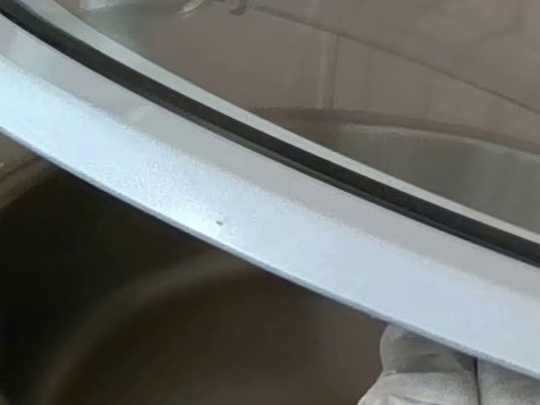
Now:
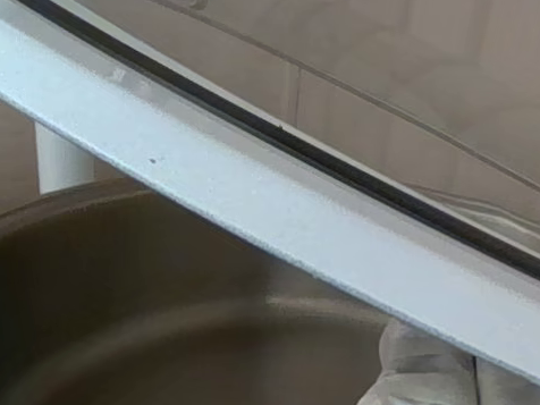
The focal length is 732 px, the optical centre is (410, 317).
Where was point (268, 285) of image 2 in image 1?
hidden
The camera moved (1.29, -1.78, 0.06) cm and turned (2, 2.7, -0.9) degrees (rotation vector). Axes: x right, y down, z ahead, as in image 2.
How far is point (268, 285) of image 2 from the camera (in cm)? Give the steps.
Same point in image 1: hidden, so can't triangulate
Depth ≈ 38.8 cm
